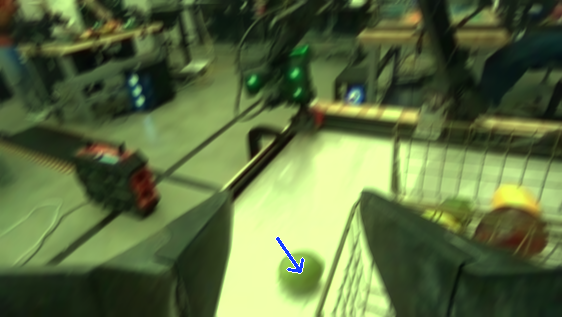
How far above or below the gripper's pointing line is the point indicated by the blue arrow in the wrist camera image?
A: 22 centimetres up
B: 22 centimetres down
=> B
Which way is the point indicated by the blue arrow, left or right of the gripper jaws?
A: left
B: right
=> B
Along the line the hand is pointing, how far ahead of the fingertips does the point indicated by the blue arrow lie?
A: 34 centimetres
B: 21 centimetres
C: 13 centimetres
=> B
